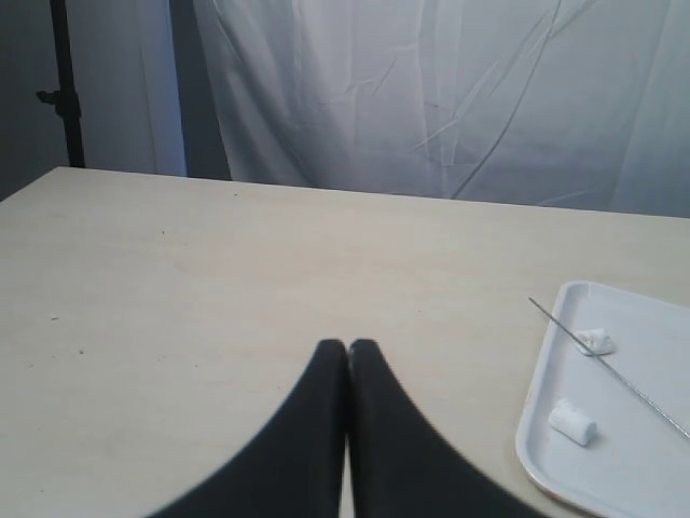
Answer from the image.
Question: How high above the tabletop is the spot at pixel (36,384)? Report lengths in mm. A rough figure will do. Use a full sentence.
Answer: The spot at pixel (36,384) is 0 millimetres above the tabletop.

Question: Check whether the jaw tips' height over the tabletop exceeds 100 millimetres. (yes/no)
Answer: Yes.

